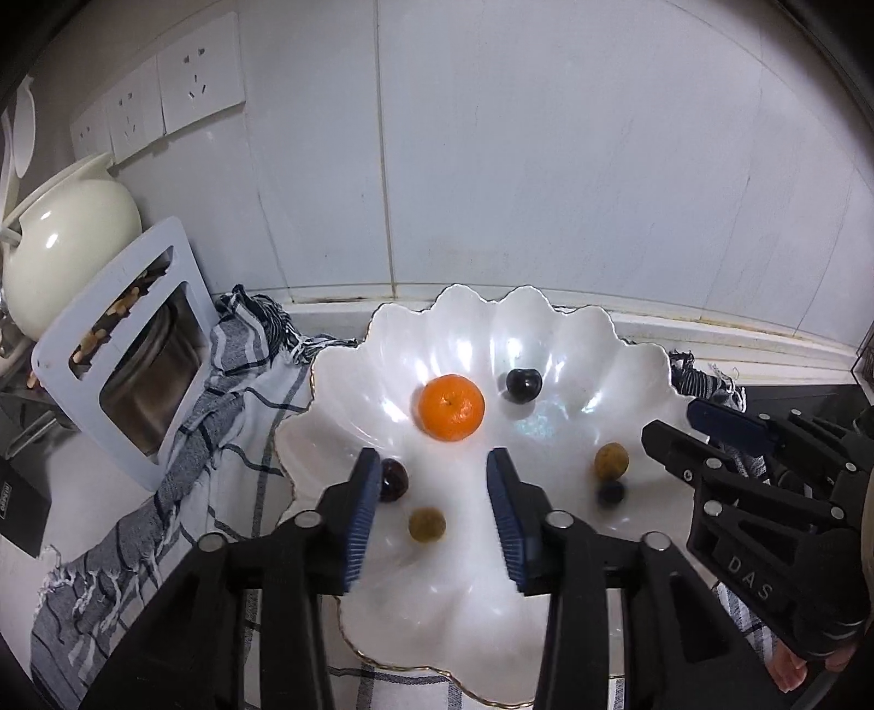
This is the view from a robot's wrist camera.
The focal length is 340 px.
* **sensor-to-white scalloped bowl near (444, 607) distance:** 15.2 centimetres
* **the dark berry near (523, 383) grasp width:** 2.9 centimetres
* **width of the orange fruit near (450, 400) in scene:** 4.6 centimetres
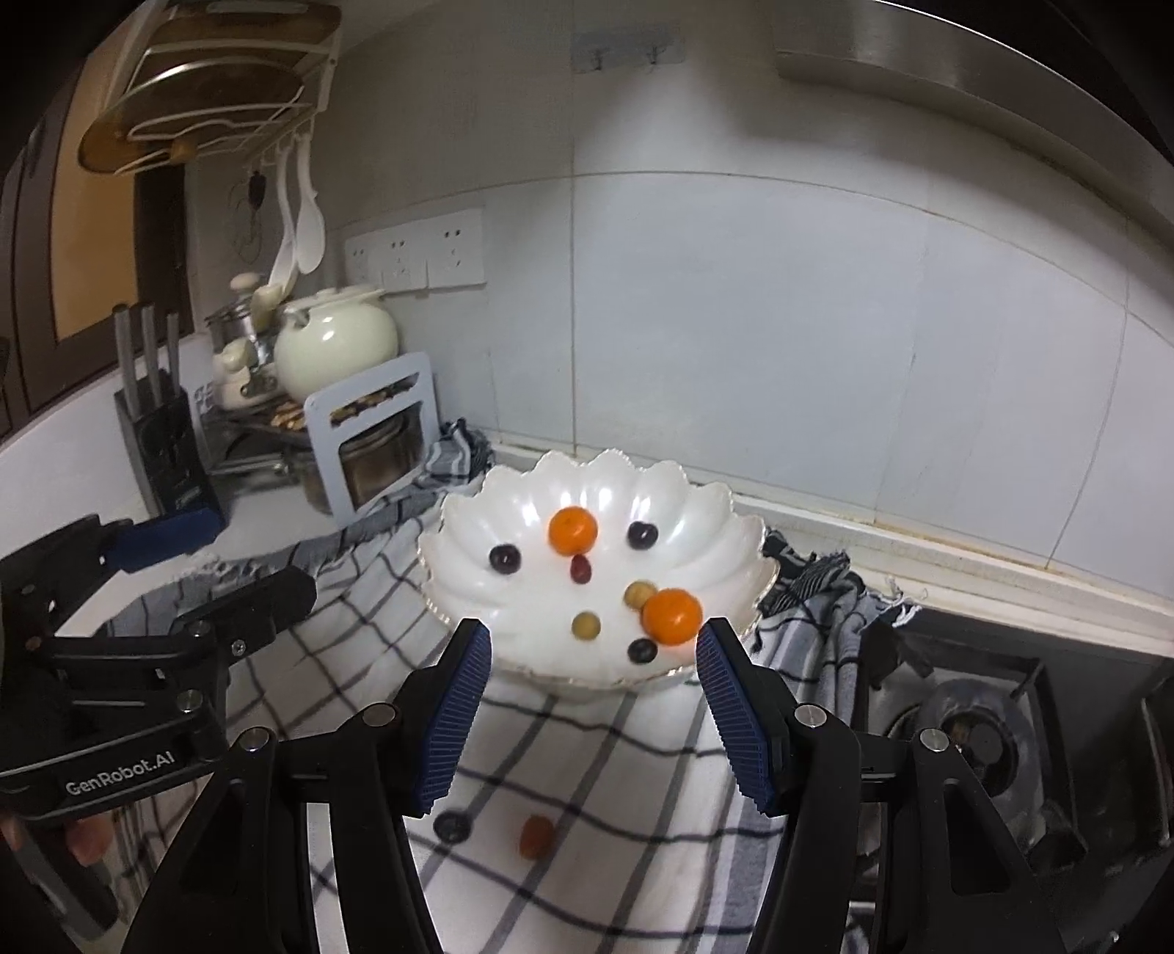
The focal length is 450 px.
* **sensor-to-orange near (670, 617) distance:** 31.9 centimetres
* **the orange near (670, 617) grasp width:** 4.6 centimetres
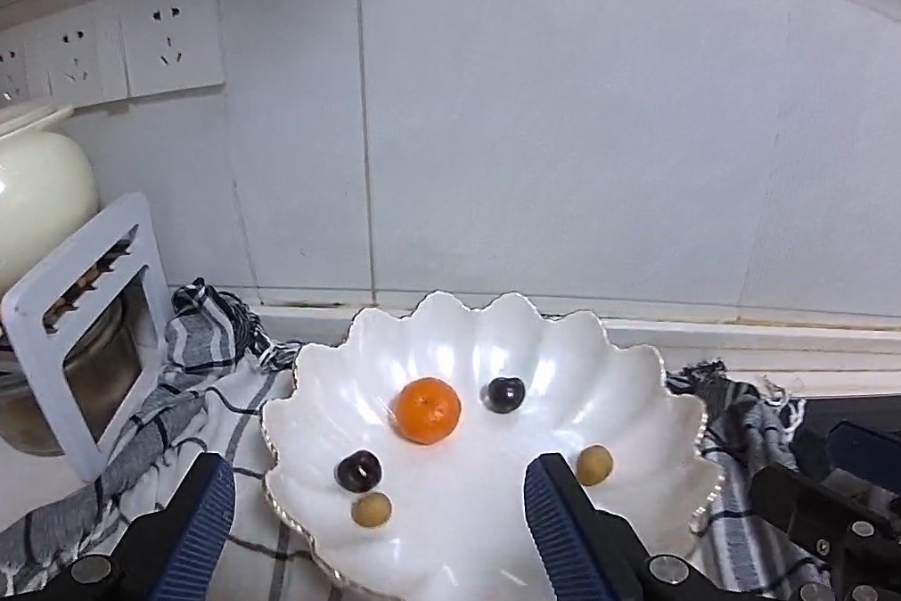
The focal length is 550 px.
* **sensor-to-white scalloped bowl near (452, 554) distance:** 30.9 centimetres
